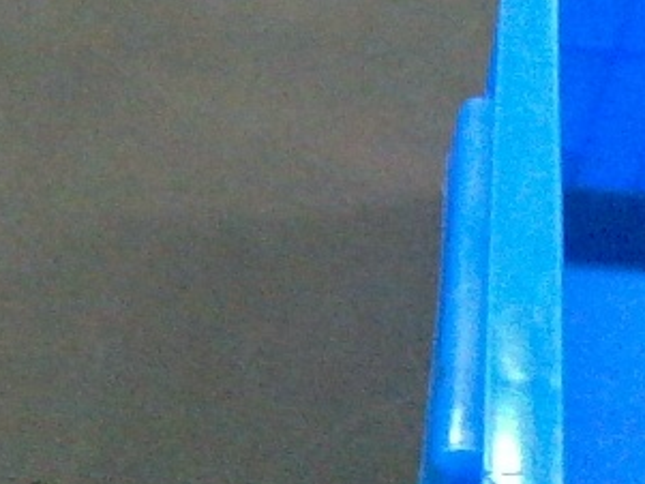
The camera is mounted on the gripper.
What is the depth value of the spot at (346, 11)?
49.9 centimetres
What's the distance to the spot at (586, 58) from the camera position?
32.5 centimetres
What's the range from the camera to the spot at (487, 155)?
21.6 centimetres
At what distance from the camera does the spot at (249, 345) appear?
35.4 centimetres
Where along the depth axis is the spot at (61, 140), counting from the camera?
43.6 centimetres
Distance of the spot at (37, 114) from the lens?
44.9 centimetres
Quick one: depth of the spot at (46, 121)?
44.5 centimetres
